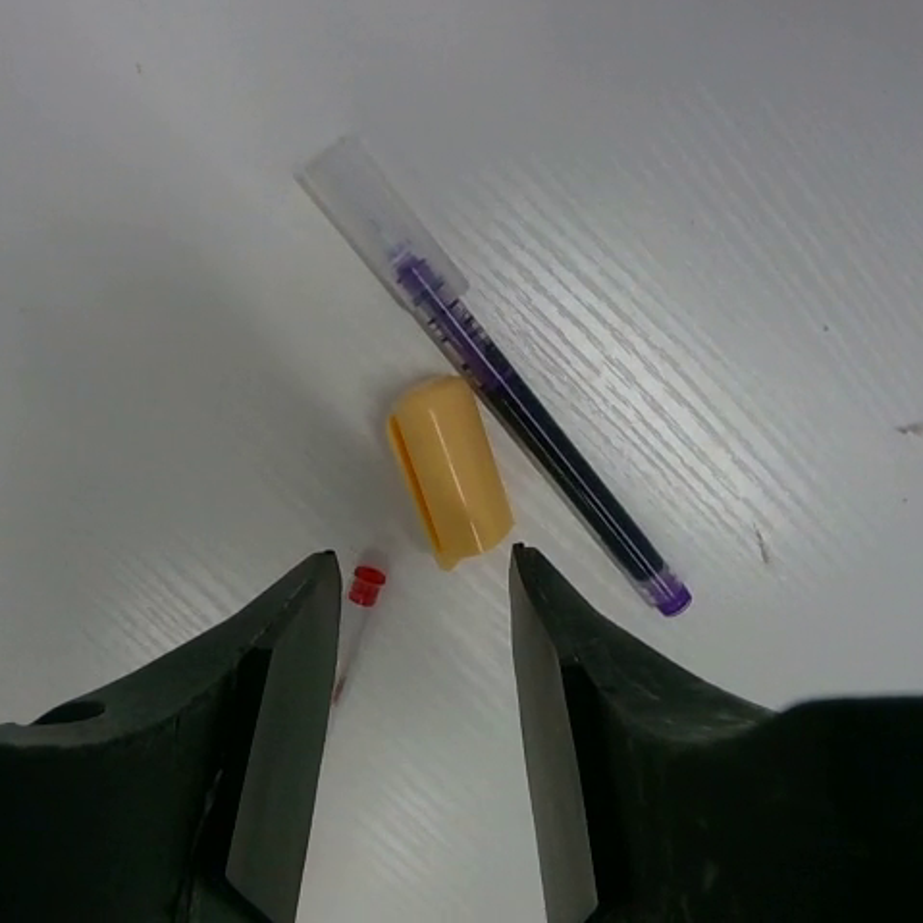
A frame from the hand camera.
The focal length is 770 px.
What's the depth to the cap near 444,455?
16.8 centimetres
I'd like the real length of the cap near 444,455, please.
4.0 centimetres
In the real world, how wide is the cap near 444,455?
2.1 centimetres
